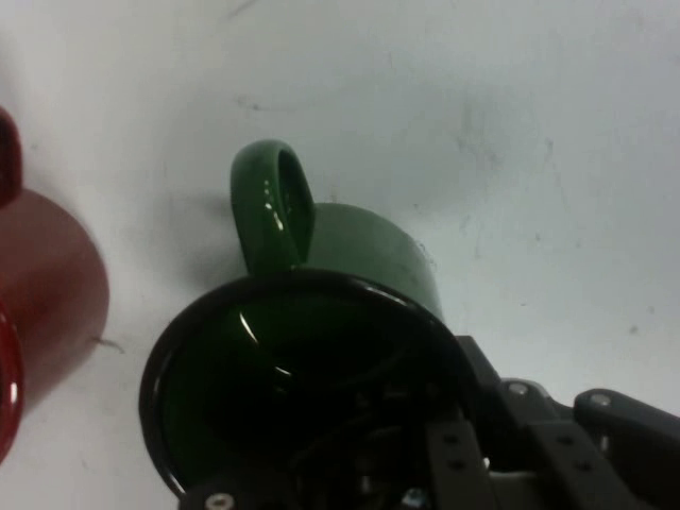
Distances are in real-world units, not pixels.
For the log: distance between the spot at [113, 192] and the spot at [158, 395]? Close to 12.1cm.
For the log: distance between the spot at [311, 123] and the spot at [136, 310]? Close to 10.4cm.
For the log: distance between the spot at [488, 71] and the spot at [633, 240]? Close to 8.8cm.
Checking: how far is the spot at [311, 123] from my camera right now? Roughly 24.3cm.
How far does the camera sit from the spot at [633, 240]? It's 25.4cm away.
